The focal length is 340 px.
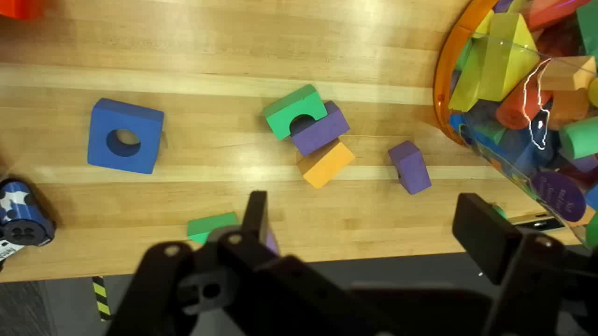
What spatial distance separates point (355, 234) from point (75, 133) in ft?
1.481

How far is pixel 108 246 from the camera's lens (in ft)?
1.697

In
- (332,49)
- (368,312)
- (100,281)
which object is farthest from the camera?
(100,281)

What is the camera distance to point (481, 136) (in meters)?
0.445

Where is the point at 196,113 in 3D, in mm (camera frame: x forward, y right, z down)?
(450, -135, -72)

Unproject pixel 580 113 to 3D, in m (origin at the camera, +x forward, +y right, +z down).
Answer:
(0.341, 0.280, -0.054)

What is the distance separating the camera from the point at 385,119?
1.686 feet

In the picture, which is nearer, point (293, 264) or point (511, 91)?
point (293, 264)

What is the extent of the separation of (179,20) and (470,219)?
38.0 cm

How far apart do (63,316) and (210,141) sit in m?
1.897

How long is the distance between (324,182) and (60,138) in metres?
0.346

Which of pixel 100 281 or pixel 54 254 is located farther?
pixel 100 281

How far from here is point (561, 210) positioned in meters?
0.363

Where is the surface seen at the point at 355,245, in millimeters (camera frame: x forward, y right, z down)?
(621, 101, 140)

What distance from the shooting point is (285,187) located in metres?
0.533

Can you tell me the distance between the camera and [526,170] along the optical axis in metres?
0.393

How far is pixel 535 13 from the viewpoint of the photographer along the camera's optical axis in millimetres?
388

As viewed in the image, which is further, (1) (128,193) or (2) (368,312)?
(1) (128,193)

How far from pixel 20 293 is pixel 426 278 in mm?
2237

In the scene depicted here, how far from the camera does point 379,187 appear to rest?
57.2 cm

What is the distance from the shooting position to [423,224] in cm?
63.7

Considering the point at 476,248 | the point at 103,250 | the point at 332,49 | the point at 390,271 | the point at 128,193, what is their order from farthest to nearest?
the point at 390,271 > the point at 103,250 > the point at 128,193 > the point at 332,49 > the point at 476,248

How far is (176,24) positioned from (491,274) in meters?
0.401
